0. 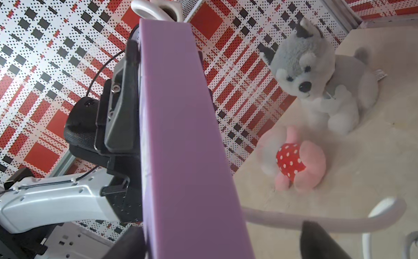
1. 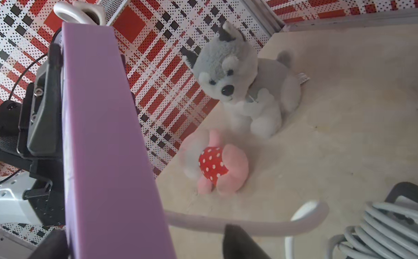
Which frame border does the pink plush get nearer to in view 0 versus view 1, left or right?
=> right
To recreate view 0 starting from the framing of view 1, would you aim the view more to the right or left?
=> left
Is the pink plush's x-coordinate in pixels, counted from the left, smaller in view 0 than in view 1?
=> no
